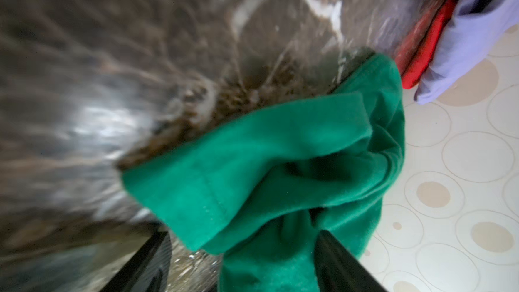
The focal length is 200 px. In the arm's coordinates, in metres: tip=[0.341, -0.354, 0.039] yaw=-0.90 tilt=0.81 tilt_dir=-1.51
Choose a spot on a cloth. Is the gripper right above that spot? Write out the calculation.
Cloth: at (457, 45)
Spot straight below the gripper: (240, 240)
Offset right in the picture ~ 0.341 m
Offset up in the picture ~ -0.027 m (measured parallel to the ground, though from here the point appears above the landing spot)
Picture right, in the arm's axes = (cos(yaw), sin(yaw)) = (cos(-0.90), sin(-0.90)) = (0.622, -0.783)
Picture up, in the arm's axes = (-sin(yaw), cos(yaw)) = (0.783, 0.622)
Move = offset right * picture right + offset up * picture up = 0.341 * (0.622, -0.783) + (-0.027) * (0.783, 0.622) = (0.191, -0.284) m
Goal = tip + move = (0.341, -0.354) + (0.191, -0.284) = (0.532, -0.638) m
Length of the move = sqrt(0.191**2 + (-0.284)**2) = 0.342 m
Lined up (within 0.02 m)? 0.342 >= 0.02, so no
